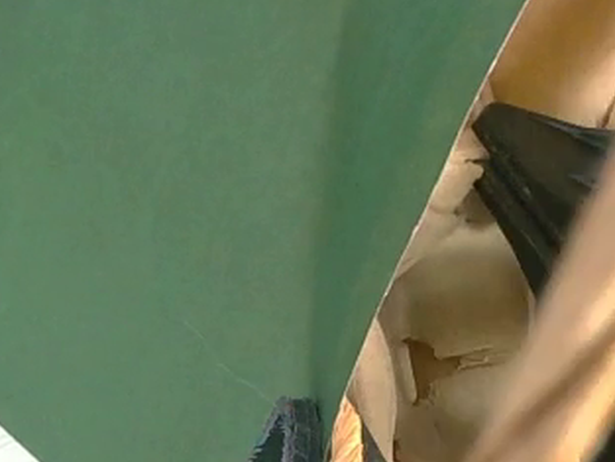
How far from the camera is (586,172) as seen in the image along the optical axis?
8.00 inches

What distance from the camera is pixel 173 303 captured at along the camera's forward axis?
0.621 ft

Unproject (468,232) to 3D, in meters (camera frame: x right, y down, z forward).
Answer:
(0.049, 0.001, 0.235)

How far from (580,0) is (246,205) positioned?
0.13 meters

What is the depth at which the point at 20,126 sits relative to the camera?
0.760 ft

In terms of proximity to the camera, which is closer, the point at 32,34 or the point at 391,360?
the point at 32,34

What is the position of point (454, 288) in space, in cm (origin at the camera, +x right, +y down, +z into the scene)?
(4.7, 1.8, 24.2)

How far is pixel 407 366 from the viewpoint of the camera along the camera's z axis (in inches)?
9.72

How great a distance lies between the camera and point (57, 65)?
0.724 feet

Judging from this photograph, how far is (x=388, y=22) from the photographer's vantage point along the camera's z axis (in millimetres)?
154

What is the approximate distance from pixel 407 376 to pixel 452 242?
4.6cm

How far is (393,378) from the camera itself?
247mm

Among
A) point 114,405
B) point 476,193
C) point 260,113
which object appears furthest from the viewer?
point 476,193

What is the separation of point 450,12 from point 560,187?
7.0 cm

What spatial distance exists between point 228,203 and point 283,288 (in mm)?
26

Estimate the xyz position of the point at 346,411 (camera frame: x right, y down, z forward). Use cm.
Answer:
(0.7, 3.0, 12.6)

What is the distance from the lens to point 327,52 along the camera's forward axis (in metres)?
0.16

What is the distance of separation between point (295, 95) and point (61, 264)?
92 millimetres

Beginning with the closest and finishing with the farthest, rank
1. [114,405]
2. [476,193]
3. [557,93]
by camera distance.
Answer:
[114,405], [476,193], [557,93]

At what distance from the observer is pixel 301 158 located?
0.17 m

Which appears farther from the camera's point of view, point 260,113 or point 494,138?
point 494,138

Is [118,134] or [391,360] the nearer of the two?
[118,134]
